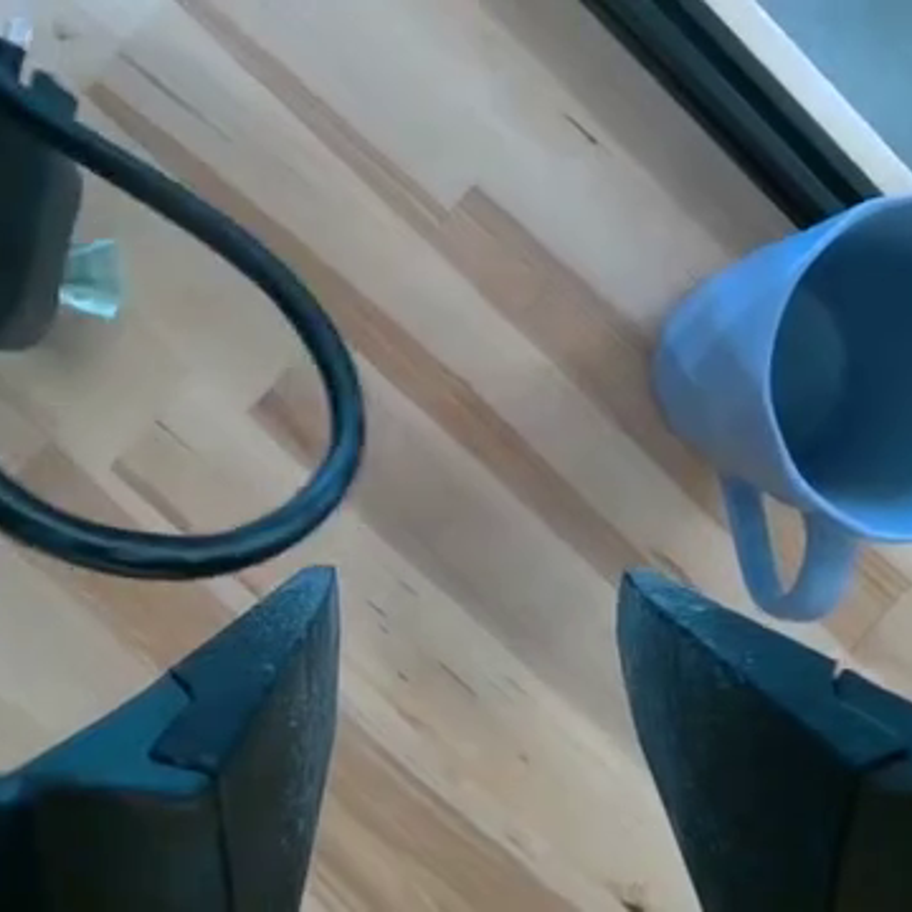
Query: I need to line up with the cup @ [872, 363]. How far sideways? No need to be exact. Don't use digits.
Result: six inches right
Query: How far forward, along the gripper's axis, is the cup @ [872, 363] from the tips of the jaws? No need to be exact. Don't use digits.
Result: seven inches
